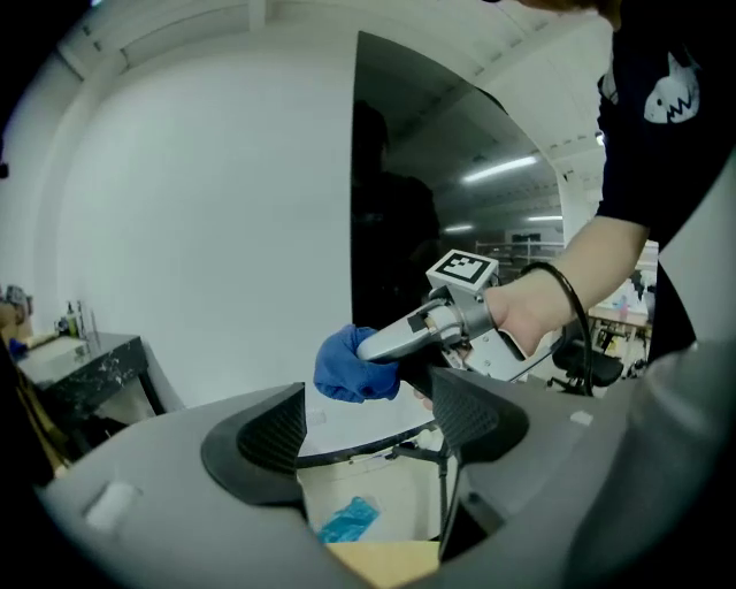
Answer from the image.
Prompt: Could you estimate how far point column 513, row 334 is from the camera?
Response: 15.4 cm.

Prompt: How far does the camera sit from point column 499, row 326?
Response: 16.3 cm.

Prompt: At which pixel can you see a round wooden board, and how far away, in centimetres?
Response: I don't see a round wooden board.

